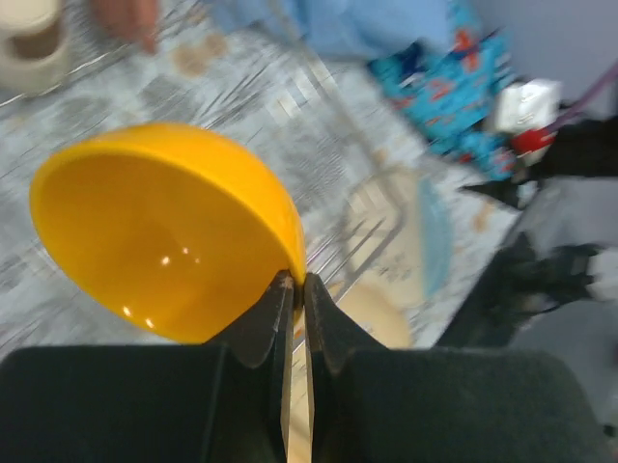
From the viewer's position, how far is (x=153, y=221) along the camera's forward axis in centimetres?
17.6

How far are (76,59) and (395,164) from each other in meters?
0.45

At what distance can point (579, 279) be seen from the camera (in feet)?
1.86

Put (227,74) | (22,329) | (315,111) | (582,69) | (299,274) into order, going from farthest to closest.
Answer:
(582,69) > (315,111) > (227,74) > (22,329) > (299,274)

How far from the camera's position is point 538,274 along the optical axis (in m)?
0.62

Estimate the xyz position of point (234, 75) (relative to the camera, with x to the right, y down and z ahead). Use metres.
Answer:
(-0.084, -0.200, 0.473)

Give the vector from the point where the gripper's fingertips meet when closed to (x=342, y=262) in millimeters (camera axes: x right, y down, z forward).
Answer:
(58, 21, 379)

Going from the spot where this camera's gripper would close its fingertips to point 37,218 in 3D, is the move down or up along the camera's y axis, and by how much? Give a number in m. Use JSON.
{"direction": "up", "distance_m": 0.024}

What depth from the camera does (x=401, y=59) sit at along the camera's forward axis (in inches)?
22.91

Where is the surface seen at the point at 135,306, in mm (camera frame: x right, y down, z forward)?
(-78, 33, 176)

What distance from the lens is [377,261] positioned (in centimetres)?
56.2

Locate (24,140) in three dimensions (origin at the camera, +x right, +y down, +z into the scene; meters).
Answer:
(-0.260, -0.089, 0.351)

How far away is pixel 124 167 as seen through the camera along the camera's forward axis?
0.15 metres

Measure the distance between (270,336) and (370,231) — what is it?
1.600ft

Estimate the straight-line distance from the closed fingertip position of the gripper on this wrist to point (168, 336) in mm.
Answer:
73

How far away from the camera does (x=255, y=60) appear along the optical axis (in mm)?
492

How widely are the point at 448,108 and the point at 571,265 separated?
1.020ft

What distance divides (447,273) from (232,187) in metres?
0.60

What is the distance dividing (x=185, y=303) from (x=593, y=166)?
39.2 cm

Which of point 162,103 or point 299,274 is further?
point 162,103

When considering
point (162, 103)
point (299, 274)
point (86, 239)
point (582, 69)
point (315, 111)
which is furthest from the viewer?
point (582, 69)

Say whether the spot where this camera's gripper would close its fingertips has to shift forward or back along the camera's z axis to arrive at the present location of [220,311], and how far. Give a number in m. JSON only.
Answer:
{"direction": "forward", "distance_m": 0.032}

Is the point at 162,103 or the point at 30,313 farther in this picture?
the point at 162,103

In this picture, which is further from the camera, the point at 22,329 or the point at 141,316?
the point at 22,329

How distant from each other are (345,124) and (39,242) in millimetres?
411

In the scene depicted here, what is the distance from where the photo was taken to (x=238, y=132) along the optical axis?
0.47 metres

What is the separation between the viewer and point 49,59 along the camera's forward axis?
29.6 cm
